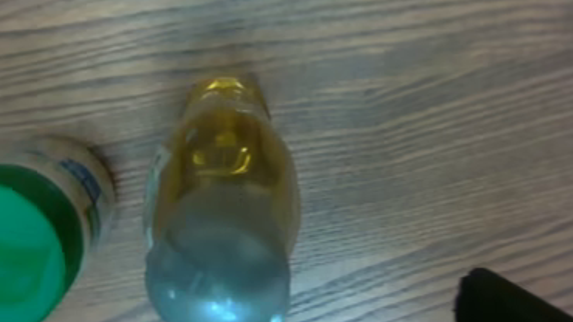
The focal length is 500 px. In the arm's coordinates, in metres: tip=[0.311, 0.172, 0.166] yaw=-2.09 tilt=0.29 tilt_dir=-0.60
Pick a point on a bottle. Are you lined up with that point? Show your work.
Bottle: at (223, 205)
Where the gripper would land: (229, 276)
Error right in the picture ≈ -0.001 m
Error up in the picture ≈ 0.011 m
Picture right, in the arm's axes = (cos(yaw), sin(yaw)) = (cos(-2.09), sin(-2.09)) = (-0.496, -0.868)
Picture up, in the arm's axes = (-sin(yaw), cos(yaw)) = (0.868, -0.496)
Move = error right × picture right + error up × picture up = -0.001 × (-0.496, -0.868) + 0.011 × (0.868, -0.496) = (0.010, -0.005) m
Goal = tip + move = (0.311, 0.172) + (0.010, -0.005) = (0.321, 0.167) m
Length of the move = √(0.010² + (-0.005)²) = 0.011 m
Lined up (within 0.02 m)? 0.011 < 0.02, so yes
